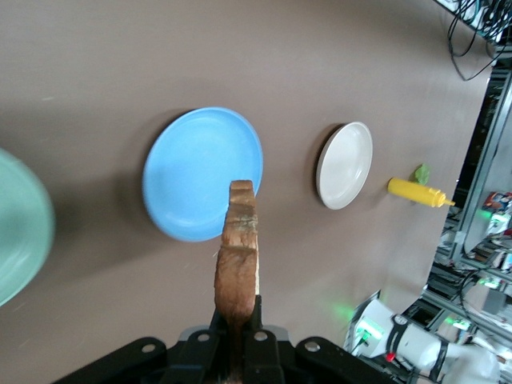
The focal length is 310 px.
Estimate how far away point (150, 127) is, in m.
0.40
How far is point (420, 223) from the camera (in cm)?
127.6
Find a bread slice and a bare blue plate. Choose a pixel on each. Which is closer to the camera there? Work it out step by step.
Bread slice: pixel (238, 256), depth ≈ 12.3 cm
Bare blue plate: pixel (195, 168), depth ≈ 45.4 cm
Depths: 12.3 < 45.4
Closer: bread slice
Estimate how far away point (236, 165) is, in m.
0.50
